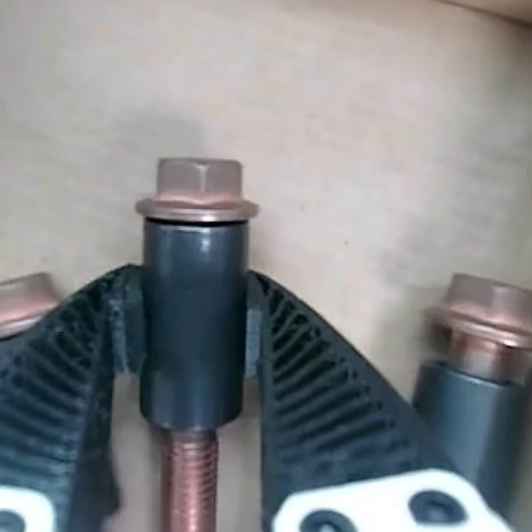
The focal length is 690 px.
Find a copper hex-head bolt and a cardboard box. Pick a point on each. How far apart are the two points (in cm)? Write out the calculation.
Copper hex-head bolt: pixel (490, 317), depth ≈ 12.2 cm
Cardboard box: pixel (429, 29), depth ≈ 14.9 cm
Gap in the image plane ≈ 5.7 cm
Depth gap = 14.9 - 12.2 = 2.7 cm
Total distance = √(gap in the image plane² + depth gap²) = √(5.7² + 2.7²) = 6.3 cm
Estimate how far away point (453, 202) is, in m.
0.144
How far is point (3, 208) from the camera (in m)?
0.155
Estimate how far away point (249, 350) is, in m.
0.124
